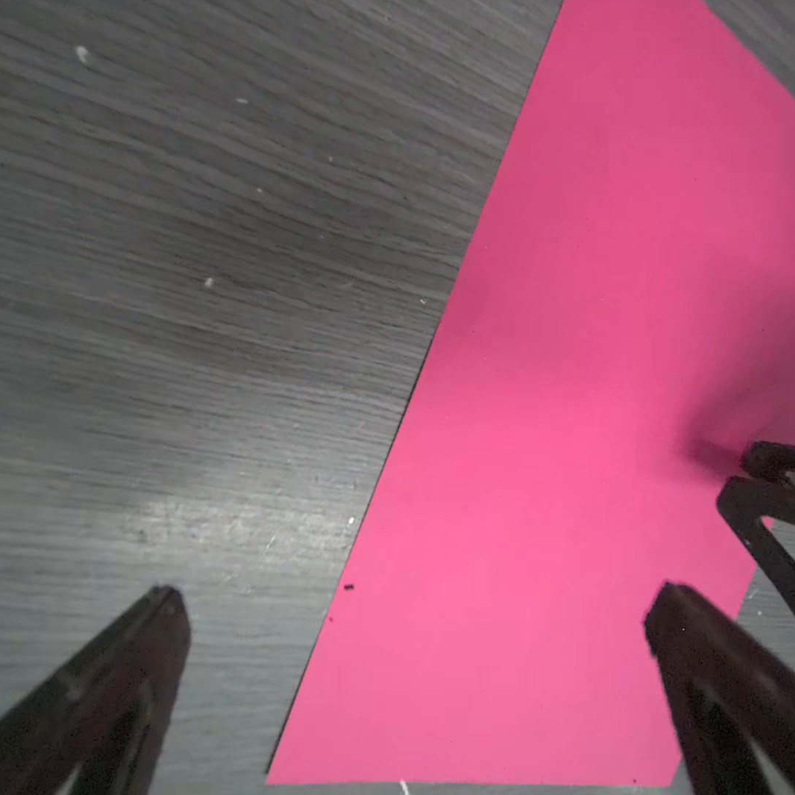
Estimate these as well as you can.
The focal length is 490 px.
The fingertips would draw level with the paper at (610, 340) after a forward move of 4.2 in.
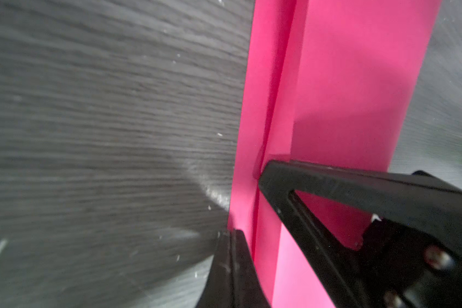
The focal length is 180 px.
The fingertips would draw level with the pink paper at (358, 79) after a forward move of 1.4 in.
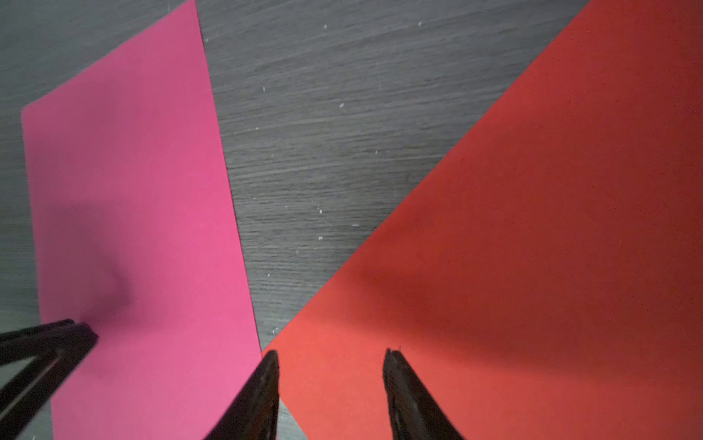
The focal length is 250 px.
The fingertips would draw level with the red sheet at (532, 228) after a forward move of 1.5 in.
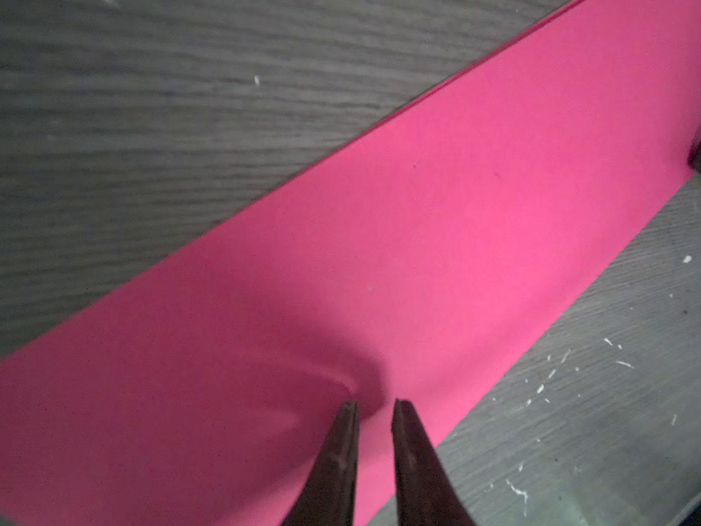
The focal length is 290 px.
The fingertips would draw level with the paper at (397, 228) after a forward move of 0.8 in.
